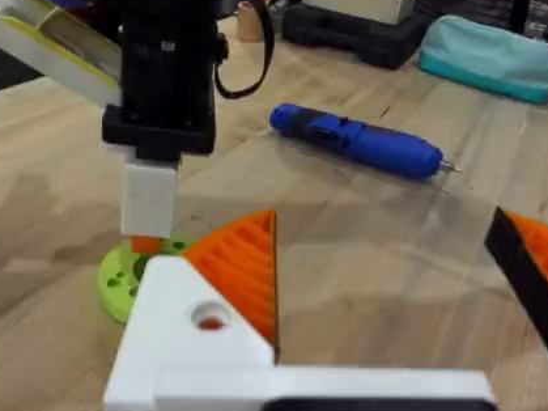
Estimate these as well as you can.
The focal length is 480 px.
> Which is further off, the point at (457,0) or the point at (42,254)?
The point at (457,0).
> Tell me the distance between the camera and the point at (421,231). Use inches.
About 18.0 inches.
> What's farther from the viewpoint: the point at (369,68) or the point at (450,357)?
The point at (369,68).
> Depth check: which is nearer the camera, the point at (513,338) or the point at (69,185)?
The point at (513,338).
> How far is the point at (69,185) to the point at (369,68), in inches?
About 21.3 inches.
